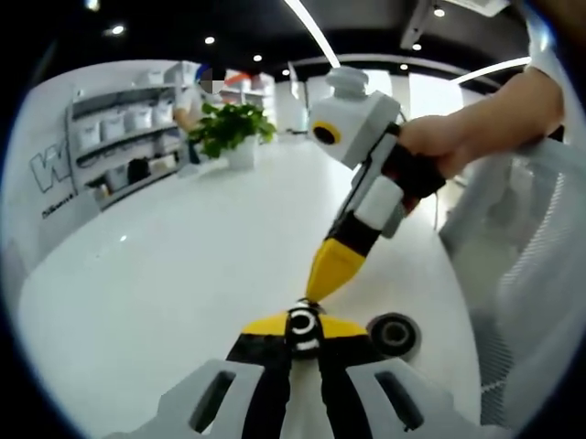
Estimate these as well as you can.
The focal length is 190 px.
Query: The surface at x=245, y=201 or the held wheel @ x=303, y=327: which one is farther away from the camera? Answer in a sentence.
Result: Of the surface at x=245, y=201 and the held wheel @ x=303, y=327, the one with the larger depth is the surface at x=245, y=201.
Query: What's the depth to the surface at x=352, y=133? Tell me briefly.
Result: The depth of the surface at x=352, y=133 is 5.4in.
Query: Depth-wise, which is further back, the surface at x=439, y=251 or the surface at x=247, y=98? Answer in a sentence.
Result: Of the two, the surface at x=439, y=251 and the surface at x=247, y=98, the farther is the surface at x=247, y=98.
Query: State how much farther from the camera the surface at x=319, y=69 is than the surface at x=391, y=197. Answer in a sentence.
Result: Taking the surface at x=391, y=197 as the reference, the surface at x=319, y=69 is farther away by 149.7in.
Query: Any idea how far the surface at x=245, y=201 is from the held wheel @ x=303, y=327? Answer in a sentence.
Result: Measured in 3D, the distance from the surface at x=245, y=201 to the held wheel @ x=303, y=327 is 12.9in.
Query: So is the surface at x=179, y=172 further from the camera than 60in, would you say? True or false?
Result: false
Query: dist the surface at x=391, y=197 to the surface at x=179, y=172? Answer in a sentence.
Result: In the real scene, the surface at x=391, y=197 and the surface at x=179, y=172 are separated by 40.6in, point to point.
